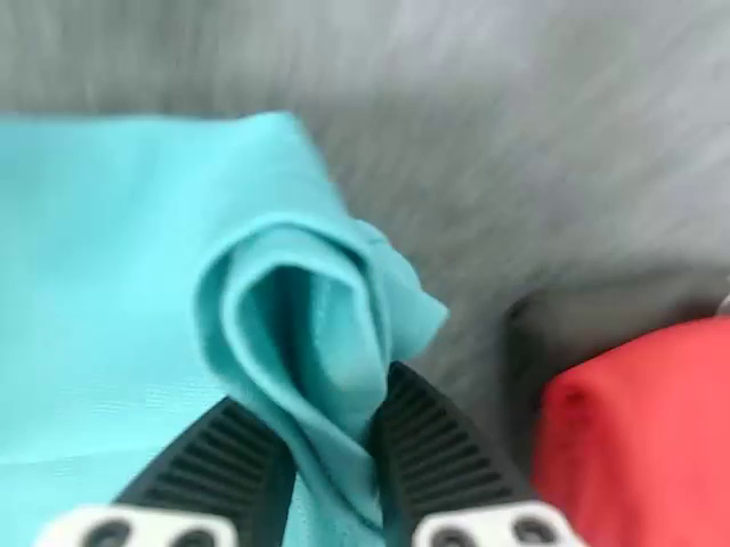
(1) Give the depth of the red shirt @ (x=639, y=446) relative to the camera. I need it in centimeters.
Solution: The red shirt @ (x=639, y=446) sits about 14.6cm away.
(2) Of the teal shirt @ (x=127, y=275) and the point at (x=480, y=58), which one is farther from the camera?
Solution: That would be the point at (x=480, y=58).
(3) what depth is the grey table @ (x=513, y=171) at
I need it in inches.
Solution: 8.1in.
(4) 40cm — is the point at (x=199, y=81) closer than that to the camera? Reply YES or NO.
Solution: YES.
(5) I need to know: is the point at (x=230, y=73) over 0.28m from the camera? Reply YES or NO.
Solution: NO.
